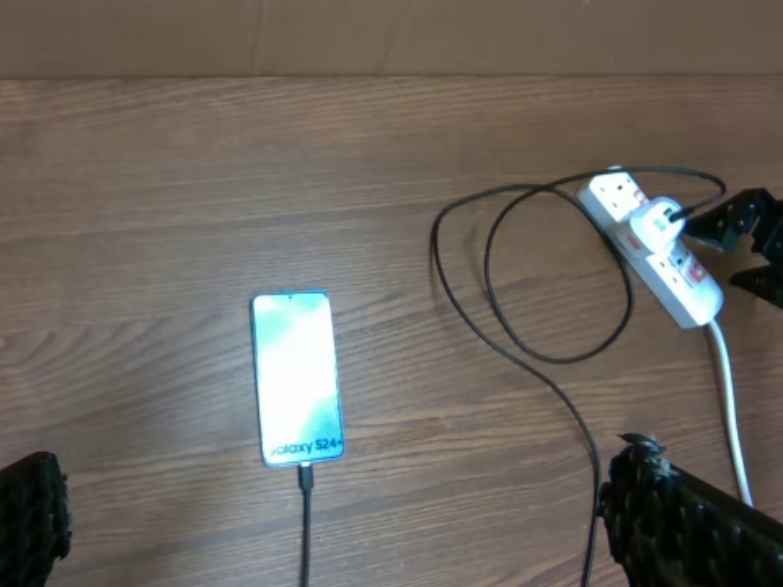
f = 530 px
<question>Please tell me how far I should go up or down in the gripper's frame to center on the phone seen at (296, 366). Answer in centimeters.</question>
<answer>20.7 cm down.</answer>
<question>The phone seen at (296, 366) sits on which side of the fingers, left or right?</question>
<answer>Left.</answer>
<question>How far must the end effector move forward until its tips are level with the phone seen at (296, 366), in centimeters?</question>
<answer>34.7 cm.</answer>
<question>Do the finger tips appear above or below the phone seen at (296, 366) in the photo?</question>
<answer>Below.</answer>
